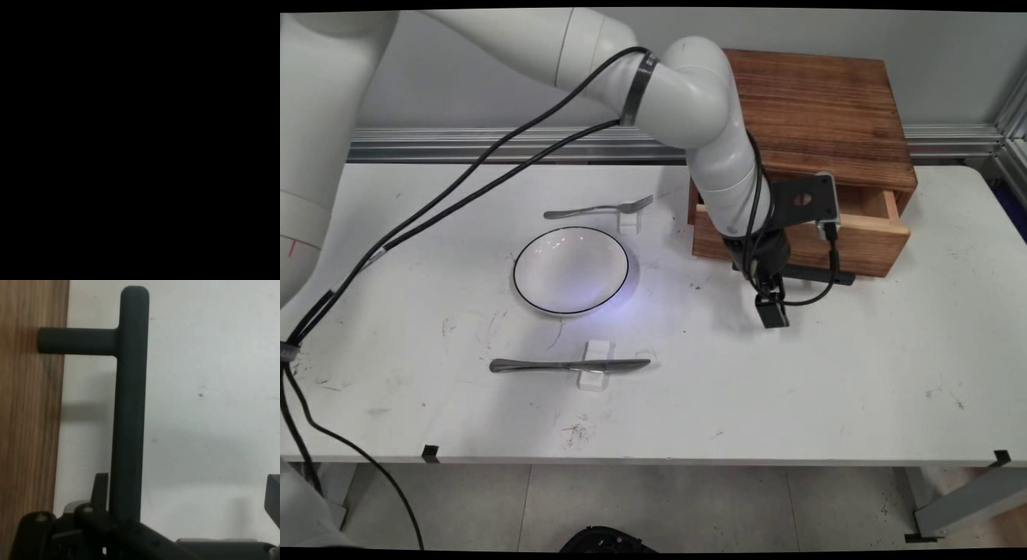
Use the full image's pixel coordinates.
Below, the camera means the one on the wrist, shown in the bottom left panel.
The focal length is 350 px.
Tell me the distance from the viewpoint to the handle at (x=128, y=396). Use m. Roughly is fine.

0.15m

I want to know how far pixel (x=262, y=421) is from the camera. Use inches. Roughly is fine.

9in

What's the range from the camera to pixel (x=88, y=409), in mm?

243mm

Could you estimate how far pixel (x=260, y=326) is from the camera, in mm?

247mm

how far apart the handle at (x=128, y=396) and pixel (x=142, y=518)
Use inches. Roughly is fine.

4in

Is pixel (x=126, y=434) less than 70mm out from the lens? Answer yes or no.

no

